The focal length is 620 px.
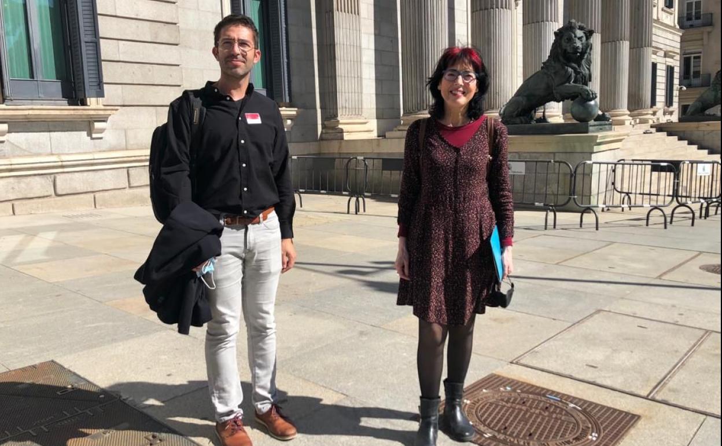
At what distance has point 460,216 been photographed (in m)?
3.03

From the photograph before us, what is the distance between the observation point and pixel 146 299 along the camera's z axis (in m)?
2.89

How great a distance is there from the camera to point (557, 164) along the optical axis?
42.0 feet

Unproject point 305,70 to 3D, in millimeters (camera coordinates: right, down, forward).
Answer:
(-1560, -4243, 17203)

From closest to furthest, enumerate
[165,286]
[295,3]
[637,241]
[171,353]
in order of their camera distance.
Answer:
1. [165,286]
2. [171,353]
3. [637,241]
4. [295,3]

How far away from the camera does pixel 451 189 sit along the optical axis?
119 inches

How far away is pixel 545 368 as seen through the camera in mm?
4109

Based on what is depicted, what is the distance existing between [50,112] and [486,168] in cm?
1059

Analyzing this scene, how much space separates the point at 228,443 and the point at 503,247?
1.69 meters

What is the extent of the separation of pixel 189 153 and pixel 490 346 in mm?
2701

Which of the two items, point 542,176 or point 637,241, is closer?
point 637,241

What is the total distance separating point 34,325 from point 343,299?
8.54ft

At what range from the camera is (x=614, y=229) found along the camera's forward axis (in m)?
9.96

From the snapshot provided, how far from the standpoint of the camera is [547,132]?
13219 millimetres

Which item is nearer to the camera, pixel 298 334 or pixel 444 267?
pixel 444 267

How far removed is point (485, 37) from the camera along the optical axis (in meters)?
16.7

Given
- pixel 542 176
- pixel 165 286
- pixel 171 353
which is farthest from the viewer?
pixel 542 176

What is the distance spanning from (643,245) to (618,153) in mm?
6898

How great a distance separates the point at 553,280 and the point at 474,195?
387cm

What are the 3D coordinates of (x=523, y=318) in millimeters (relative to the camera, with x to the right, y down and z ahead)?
(1371, 806, 5184)

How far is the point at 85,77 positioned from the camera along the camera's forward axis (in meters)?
11.8

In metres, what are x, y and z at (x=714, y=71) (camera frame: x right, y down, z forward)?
(28.00, -11.99, 48.81)

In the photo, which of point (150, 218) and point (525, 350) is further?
point (150, 218)
